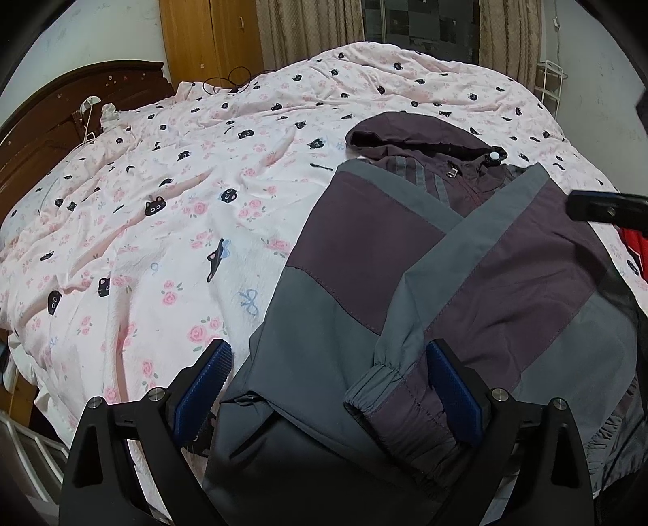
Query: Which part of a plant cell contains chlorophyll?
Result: The chloroplasts
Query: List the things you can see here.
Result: A bed with patterned bedding, a jacket, a wooden headboard, curtains, a wooden cabinet, cables and gripper jaws.
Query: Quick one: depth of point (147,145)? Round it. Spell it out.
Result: Fifty-seven centimetres
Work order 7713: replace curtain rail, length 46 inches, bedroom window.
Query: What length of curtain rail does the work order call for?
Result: 46 inches
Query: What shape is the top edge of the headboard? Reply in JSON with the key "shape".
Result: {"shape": "curved"}
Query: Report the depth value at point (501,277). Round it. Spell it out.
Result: Twelve centimetres
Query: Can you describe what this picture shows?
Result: A gripper with two dark jaws is held over a jacket lying on a bed with patterned white bedding, in a room with curtains and a wooden cabinet.
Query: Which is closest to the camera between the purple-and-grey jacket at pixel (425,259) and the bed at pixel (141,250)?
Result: The purple-and-grey jacket
